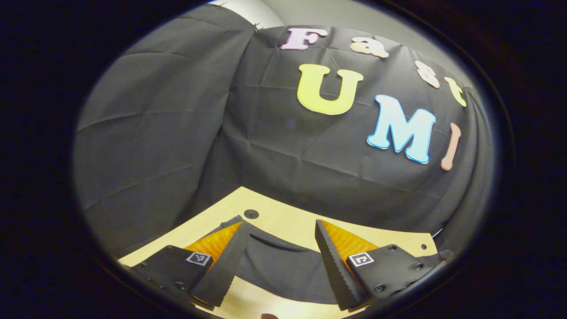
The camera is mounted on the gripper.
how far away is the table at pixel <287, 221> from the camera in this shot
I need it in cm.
~54.9 centimetres
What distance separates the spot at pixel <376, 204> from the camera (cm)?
~63.0 centimetres
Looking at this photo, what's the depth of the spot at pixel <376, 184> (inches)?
~24.4 inches
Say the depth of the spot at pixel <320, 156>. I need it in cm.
~74.8 centimetres
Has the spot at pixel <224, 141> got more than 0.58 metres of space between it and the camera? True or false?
true
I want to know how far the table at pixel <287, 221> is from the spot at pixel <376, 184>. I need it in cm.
~50.1 centimetres
